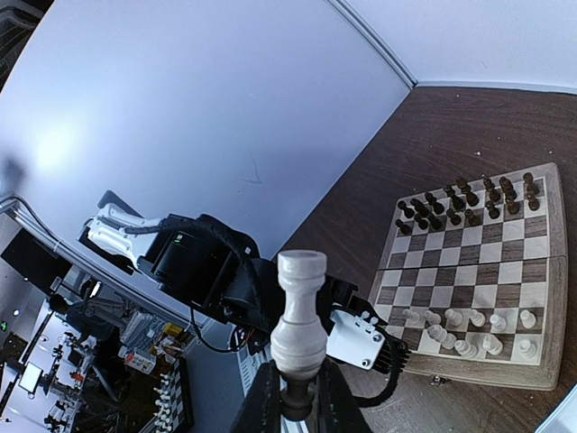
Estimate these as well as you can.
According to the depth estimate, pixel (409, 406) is 31.3 centimetres from the camera.
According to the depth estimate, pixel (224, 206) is 81.0 centimetres from the camera.
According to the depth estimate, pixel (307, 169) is 83.5 centimetres from the camera.
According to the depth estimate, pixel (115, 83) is 62.9 centimetres from the camera.
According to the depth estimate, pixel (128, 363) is 81.3 centimetres from the camera.
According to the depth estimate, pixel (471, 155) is 47.3 centimetres from the camera.
